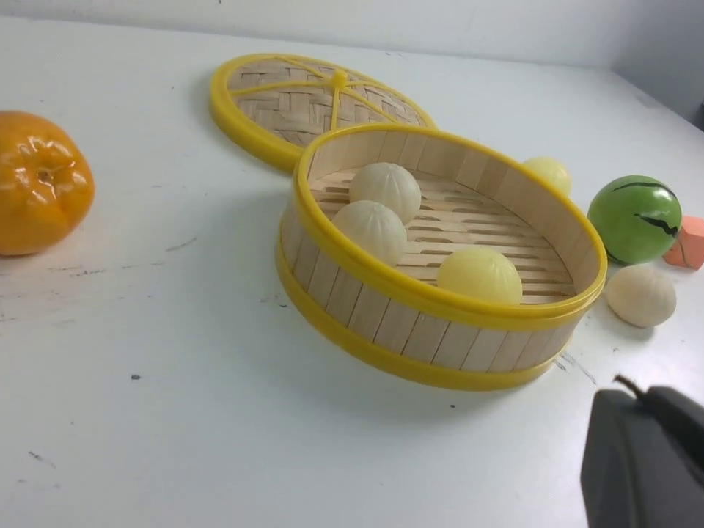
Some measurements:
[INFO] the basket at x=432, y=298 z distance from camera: 361 millimeters
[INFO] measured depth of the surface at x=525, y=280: 467 millimeters
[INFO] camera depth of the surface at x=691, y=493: 85 millimeters
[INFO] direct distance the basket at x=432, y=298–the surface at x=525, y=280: 133 millimeters
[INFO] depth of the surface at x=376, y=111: 613 millimeters
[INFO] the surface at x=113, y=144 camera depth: 510 millimeters
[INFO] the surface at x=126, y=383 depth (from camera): 342 millimeters
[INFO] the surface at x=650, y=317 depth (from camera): 494 millimeters
